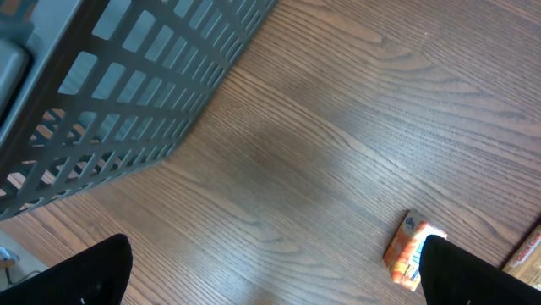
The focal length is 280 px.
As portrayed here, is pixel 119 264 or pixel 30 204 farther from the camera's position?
pixel 30 204

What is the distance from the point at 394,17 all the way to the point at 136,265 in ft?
1.609

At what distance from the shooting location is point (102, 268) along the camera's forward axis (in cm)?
8.0

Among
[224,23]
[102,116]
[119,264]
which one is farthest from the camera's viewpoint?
[224,23]

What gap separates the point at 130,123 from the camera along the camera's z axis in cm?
22.9

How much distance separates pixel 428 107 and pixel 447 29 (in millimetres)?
94

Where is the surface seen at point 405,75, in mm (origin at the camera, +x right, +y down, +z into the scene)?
(164, -95, 335)

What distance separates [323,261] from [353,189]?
0.103 m

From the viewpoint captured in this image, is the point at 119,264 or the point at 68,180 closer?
the point at 119,264

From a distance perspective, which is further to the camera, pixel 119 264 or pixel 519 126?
pixel 519 126

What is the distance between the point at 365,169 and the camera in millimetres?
347

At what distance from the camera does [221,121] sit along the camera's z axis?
1.232 feet

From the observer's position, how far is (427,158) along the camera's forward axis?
0.334 m

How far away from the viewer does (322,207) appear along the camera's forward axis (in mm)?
357

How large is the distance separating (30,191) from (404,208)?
363 mm

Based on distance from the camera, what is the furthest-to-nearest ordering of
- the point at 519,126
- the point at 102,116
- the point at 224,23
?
the point at 519,126 → the point at 224,23 → the point at 102,116

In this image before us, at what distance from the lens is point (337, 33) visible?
1.136 ft

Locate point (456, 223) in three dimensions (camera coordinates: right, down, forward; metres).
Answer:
(0.225, 0.084, 0.331)

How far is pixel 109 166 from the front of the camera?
9.46 inches

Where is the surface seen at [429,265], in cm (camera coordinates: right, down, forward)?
(5.3, 3.7, 9.1)

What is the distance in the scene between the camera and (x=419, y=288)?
0.341 m

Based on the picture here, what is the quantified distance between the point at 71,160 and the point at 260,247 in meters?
0.254

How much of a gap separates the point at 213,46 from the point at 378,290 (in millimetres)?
350
